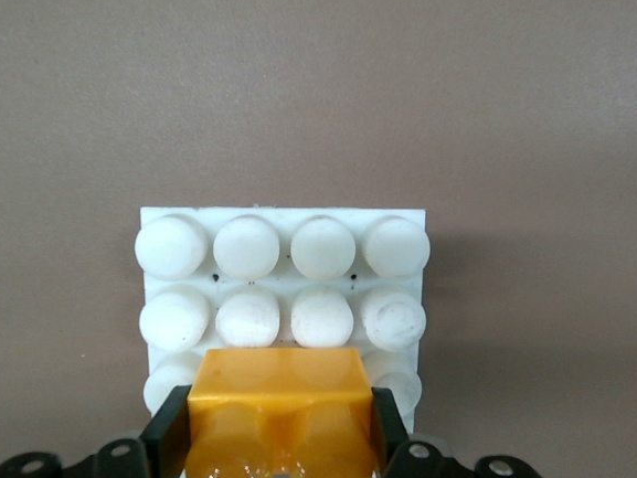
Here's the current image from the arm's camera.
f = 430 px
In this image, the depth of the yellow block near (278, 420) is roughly 14 cm.
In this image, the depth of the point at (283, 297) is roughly 19 cm.
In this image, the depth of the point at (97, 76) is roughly 18 cm.
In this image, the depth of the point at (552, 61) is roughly 19 cm.
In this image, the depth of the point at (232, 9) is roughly 18 cm.
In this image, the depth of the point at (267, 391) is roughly 14 cm.
